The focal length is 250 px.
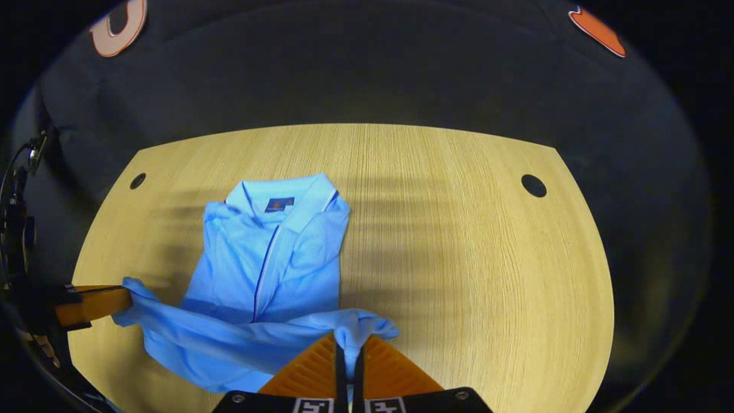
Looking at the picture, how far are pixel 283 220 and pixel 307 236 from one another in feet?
0.191

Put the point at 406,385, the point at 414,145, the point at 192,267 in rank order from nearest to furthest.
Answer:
1. the point at 406,385
2. the point at 192,267
3. the point at 414,145

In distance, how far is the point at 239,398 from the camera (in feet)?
0.167

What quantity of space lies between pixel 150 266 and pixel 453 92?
24.41 inches

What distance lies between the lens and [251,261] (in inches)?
10.10

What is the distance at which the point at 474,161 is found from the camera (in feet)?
1.341

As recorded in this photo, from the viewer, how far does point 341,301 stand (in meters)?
0.250

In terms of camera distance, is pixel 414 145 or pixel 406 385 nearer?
pixel 406 385

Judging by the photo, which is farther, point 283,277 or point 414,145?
point 414,145

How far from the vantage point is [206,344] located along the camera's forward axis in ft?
0.414

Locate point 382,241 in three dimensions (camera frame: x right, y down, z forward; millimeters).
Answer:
(20, 49, 302)

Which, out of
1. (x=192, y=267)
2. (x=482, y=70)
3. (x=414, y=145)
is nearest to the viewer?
(x=192, y=267)

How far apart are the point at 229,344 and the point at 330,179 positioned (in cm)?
29.8

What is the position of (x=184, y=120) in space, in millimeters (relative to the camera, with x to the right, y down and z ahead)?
(-413, -245, 415)

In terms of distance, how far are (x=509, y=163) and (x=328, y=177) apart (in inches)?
13.62

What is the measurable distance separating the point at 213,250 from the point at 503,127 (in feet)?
1.933

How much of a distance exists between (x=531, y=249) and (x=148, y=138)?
0.898 metres

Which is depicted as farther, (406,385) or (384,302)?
(384,302)

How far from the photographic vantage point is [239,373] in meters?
0.152

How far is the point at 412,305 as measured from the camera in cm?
24.8

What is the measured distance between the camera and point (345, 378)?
0.266 feet

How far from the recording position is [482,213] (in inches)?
13.14

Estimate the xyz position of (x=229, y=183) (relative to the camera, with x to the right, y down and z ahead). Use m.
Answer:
(-0.239, -0.050, 0.376)
